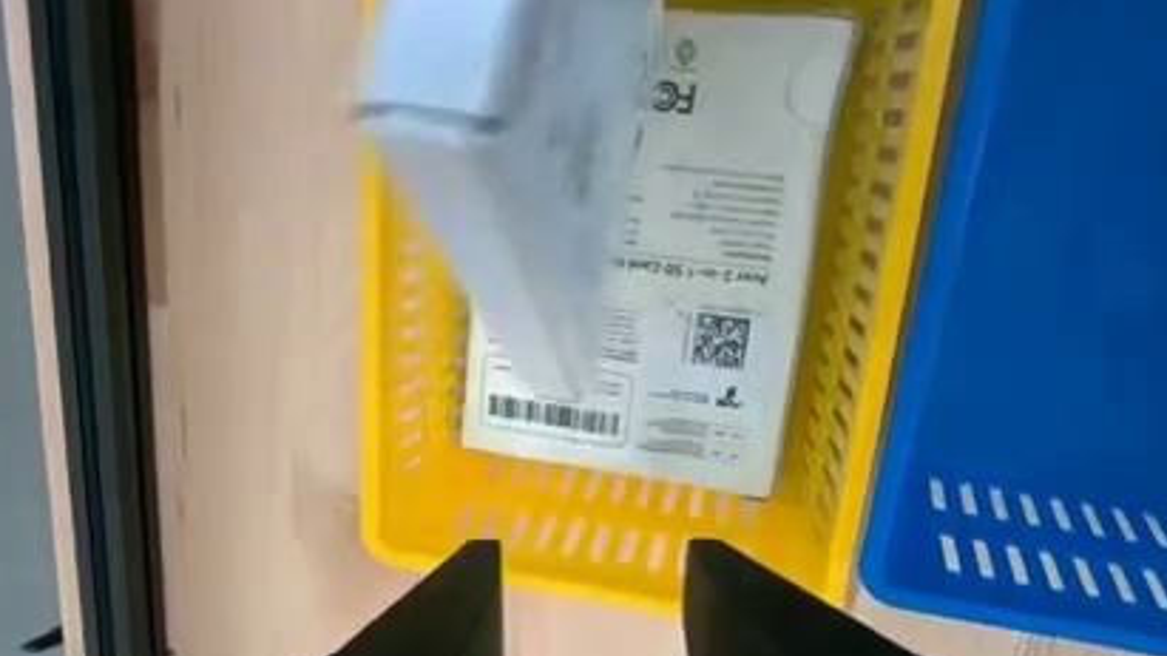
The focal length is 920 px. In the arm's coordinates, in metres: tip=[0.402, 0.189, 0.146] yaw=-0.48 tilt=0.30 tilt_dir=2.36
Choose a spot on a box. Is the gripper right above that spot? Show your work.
Box: at (671, 418)
Spot straight below the gripper: (708, 370)
Gap right in the picture ≈ -0.009 m
Gap up in the picture ≈ -0.014 m
Picture right, in the arm's axes = (cos(yaw), sin(yaw)) = (cos(-0.48), sin(-0.48)) = (0.887, -0.462)
Picture up, in the arm's axes = (-sin(yaw), cos(yaw)) = (0.462, 0.887)
Move = gap right · picture right + gap up · picture up = -0.009 · (0.887, -0.462) + (-0.014) · (0.462, 0.887) = (-0.014, -0.008) m
Target = tip + move = (0.402, 0.189) + (-0.014, -0.008) = (0.388, 0.181) m
Distance to move = √((-0.014)² + (-0.008)²) = 0.016 m
Lined up (within 0.02 m)? 0.016 < 0.02, so yes
